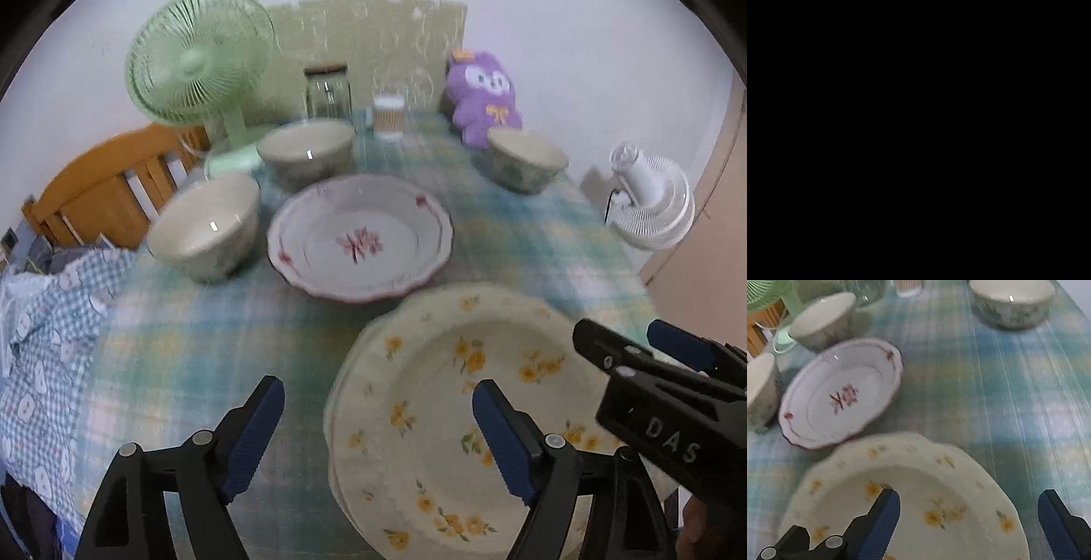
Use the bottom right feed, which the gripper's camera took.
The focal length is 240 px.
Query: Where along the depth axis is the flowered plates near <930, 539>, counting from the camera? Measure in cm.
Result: Roughly 18.1 cm.
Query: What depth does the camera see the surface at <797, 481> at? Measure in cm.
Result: Roughly 25.6 cm.
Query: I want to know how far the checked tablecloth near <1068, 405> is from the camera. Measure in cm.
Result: Roughly 23.3 cm.
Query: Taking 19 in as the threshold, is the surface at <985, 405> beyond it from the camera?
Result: No.
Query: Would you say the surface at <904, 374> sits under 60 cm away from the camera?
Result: Yes.
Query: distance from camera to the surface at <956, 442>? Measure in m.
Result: Roughly 0.239 m.
